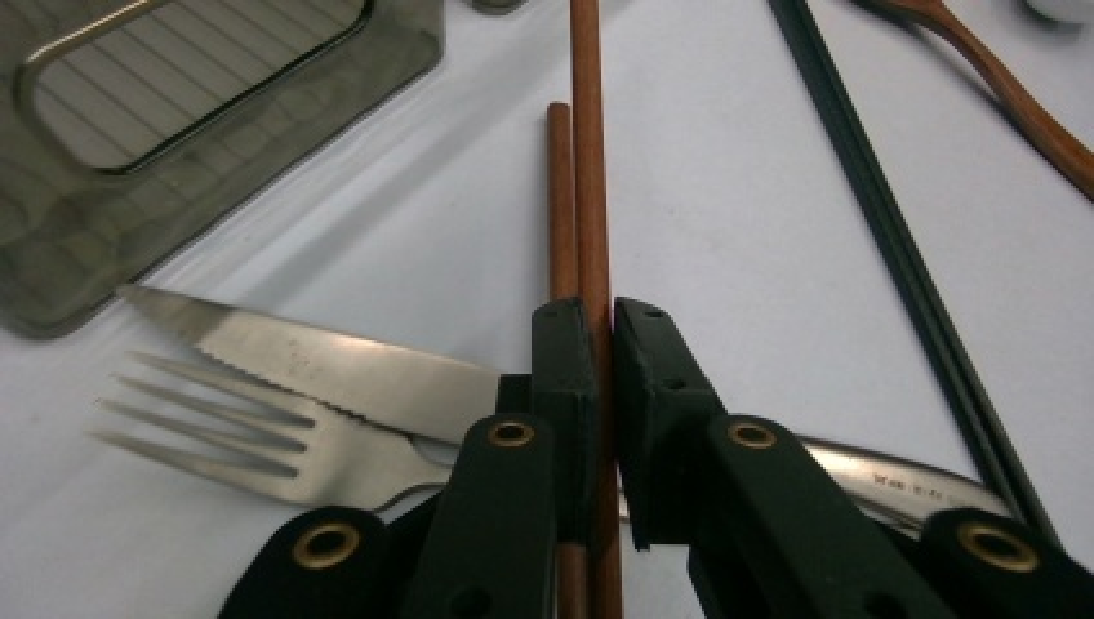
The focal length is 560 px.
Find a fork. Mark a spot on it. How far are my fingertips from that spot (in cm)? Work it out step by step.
Where the fingertips would meet: pixel (594, 346), depth ≈ 11.4 cm
Fork: pixel (328, 460), depth ≈ 13.2 cm
Ahead = object depth - fingertip depth = 13.2 - 11.4 = 1.8 cm
Right of the fingertips ≈ -6.1 cm
Down from the fingertips ≈ 2.8 cm
Distance = √(ahead² + right² + down²) = √(1.8² + (-6.1)² + 2.8²) = 6.9 cm
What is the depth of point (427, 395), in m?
0.140
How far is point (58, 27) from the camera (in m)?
0.172
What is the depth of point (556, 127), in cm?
18.4
